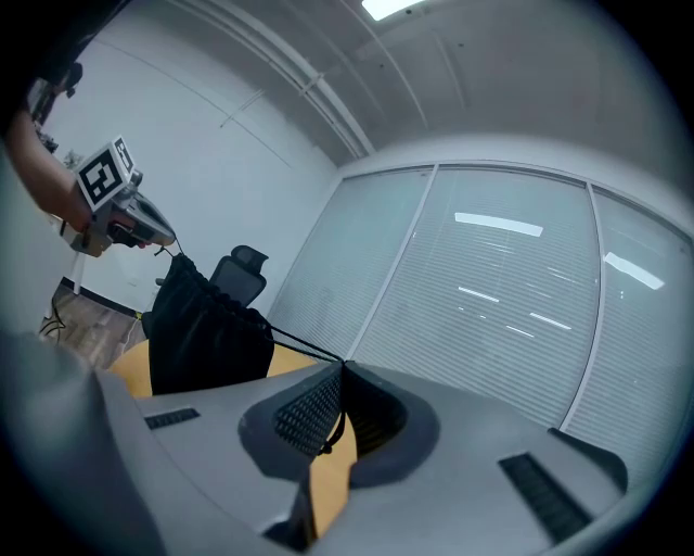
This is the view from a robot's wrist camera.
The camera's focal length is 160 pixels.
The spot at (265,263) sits 151.6 centimetres from the camera.
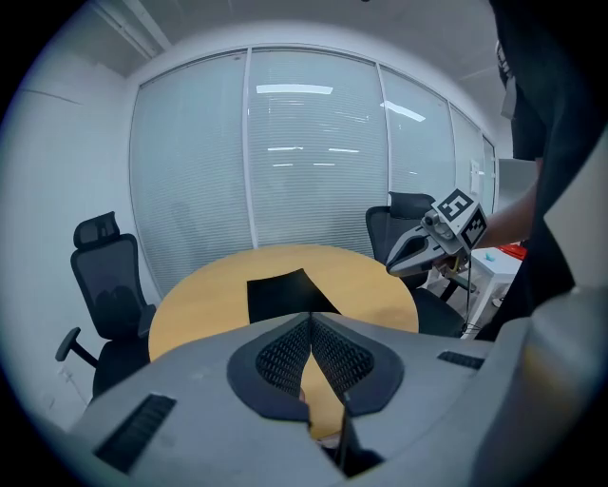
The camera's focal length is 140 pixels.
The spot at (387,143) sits 94.0 centimetres from the camera.
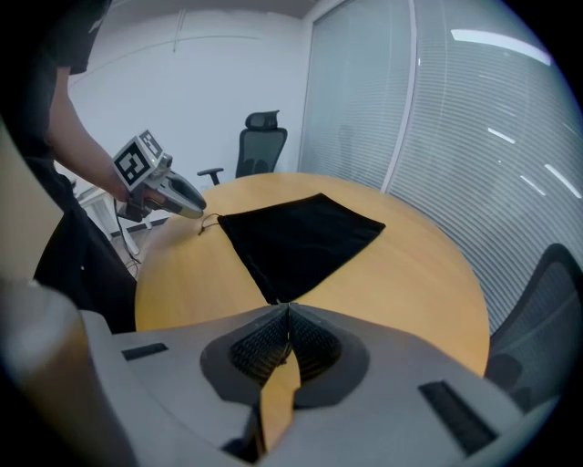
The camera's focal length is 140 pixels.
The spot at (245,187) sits 49.4 centimetres from the camera.
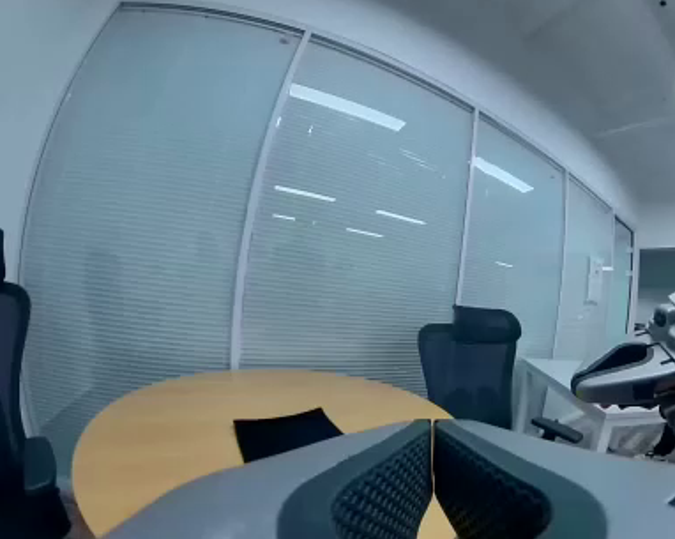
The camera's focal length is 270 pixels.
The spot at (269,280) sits 116.3 centimetres from the camera.
